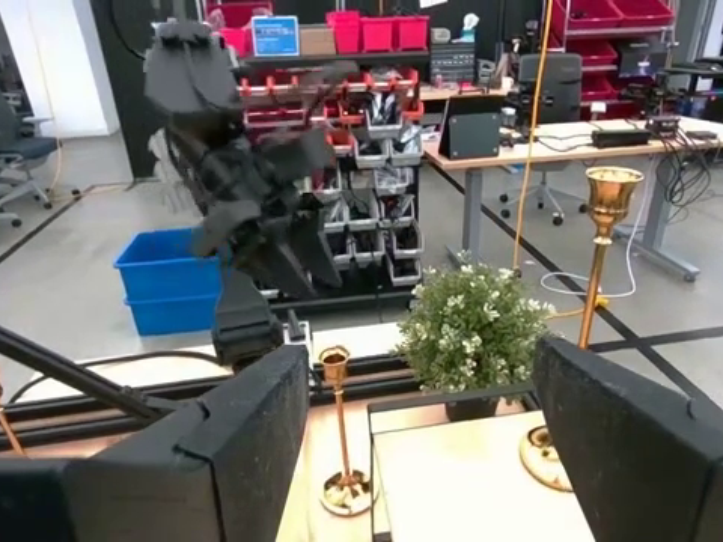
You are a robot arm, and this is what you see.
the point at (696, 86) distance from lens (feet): 15
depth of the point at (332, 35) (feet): 7
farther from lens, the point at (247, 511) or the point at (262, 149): point at (262, 149)
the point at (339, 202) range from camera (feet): 8
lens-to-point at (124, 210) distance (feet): 14
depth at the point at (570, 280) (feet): 9
